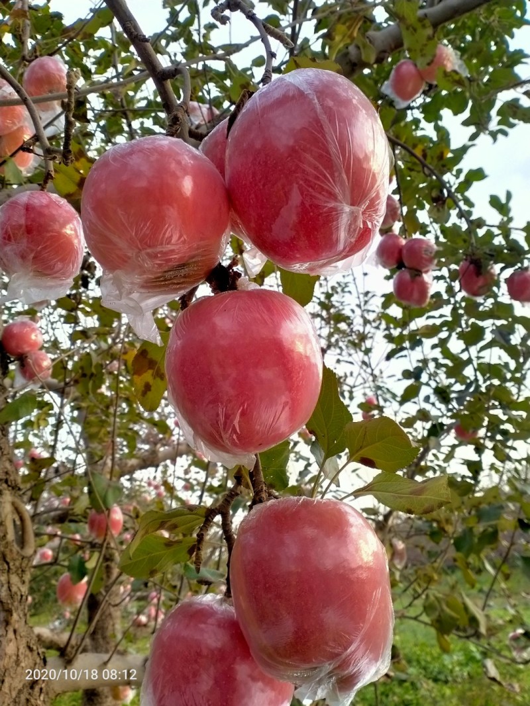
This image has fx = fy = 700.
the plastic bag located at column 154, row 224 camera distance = 353 mm
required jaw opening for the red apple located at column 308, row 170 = 83 mm
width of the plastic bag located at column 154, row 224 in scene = 104 mm
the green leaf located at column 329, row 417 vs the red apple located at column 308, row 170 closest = the red apple
